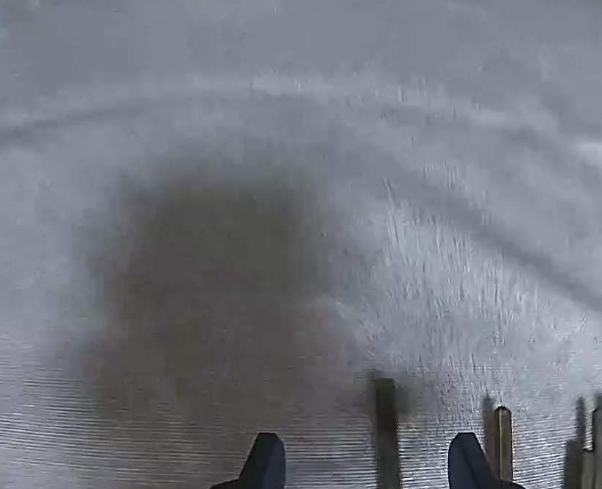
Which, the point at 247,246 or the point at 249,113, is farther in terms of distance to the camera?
the point at 249,113

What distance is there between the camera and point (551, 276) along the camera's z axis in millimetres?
183

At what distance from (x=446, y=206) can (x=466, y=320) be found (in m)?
0.053

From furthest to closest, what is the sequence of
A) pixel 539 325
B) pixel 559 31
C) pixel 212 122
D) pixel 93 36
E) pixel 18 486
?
1. pixel 559 31
2. pixel 93 36
3. pixel 212 122
4. pixel 539 325
5. pixel 18 486

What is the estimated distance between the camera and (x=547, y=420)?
0.502 ft

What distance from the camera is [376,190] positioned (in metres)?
0.193

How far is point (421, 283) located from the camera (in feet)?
0.574

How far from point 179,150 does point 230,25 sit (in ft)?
0.312

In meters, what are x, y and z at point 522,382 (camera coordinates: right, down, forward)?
(0.089, 0.054, 0.159)

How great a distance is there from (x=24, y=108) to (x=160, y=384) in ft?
0.550

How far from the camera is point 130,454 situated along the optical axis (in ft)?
0.450

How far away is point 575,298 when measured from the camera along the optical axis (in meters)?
0.179

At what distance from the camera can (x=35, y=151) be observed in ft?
0.623

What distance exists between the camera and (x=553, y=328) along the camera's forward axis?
6.74 inches

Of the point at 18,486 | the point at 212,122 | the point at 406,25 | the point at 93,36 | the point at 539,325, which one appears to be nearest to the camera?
the point at 18,486

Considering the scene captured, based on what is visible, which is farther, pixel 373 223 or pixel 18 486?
pixel 373 223

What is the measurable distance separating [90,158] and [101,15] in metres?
0.121

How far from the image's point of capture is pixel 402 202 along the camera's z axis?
0.628 ft

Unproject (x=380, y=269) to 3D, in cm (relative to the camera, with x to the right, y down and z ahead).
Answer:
(3.1, 1.0, 17.6)

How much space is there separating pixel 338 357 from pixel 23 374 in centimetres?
12.3

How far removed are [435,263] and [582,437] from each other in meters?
0.099

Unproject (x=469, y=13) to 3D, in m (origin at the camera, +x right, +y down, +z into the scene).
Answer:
(0.109, -0.167, 0.271)
